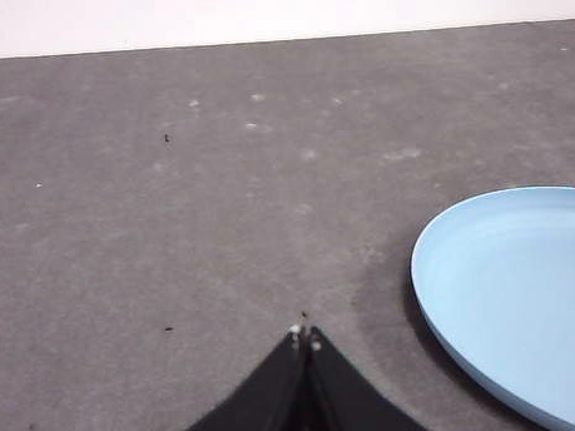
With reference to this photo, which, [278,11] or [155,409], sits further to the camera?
[278,11]

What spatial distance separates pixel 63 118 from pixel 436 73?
39.5 centimetres

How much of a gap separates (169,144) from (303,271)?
0.21 m

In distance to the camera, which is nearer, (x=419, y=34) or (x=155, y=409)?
(x=155, y=409)

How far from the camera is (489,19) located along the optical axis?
0.80m

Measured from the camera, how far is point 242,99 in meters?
0.58

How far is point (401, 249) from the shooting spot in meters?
0.36

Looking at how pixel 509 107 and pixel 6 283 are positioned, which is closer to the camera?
pixel 6 283

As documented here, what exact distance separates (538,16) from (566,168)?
1.502 ft

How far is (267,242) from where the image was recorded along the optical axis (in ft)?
1.20

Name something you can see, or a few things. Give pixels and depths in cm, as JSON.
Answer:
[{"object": "plate", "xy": [565, 312], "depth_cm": 29.9}]

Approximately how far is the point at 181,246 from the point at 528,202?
225 mm

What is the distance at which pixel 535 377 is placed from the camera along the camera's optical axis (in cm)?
26.3

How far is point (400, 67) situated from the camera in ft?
2.16

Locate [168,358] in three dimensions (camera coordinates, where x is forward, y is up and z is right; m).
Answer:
(0.282, -0.071, -0.059)

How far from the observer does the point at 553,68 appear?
64.7cm

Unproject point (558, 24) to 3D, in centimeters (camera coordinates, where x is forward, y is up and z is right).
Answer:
(79.8, 26.8, 37.9)

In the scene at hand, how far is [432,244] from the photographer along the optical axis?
32.7 cm
